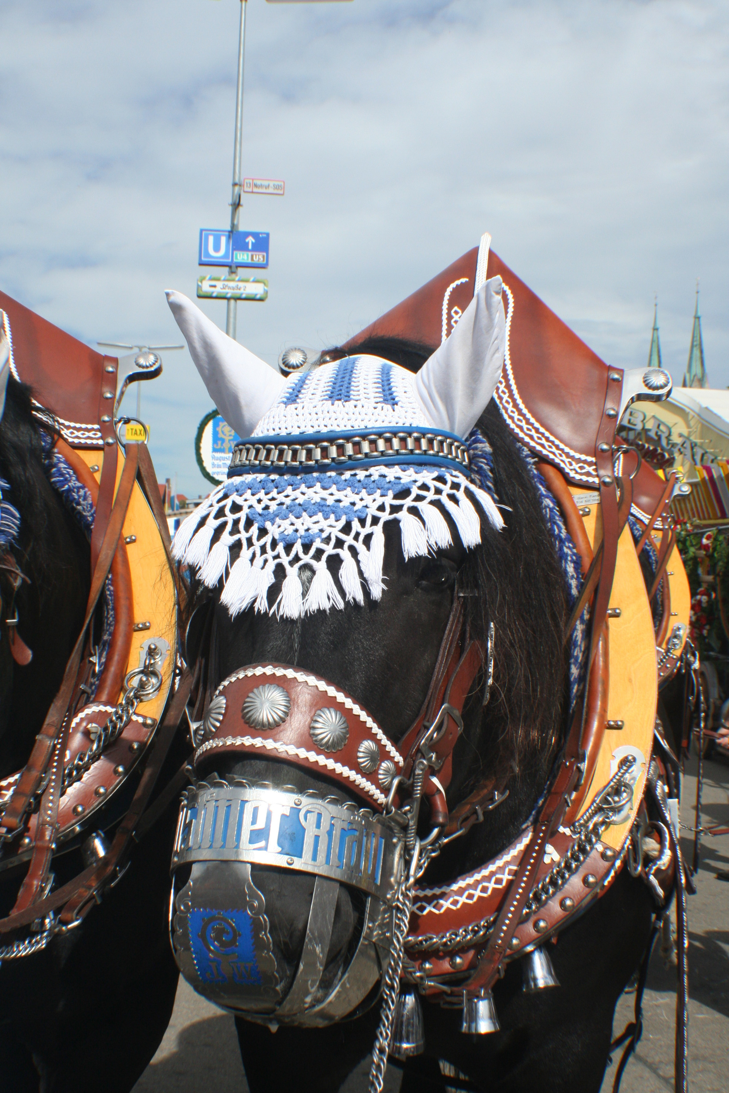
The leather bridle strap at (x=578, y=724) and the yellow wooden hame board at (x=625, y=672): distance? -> Approximately 10.5 centimetres.
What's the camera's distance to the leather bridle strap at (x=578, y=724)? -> Approximately 140.8 centimetres.
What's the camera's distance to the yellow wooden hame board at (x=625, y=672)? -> Approximately 144.9 centimetres.
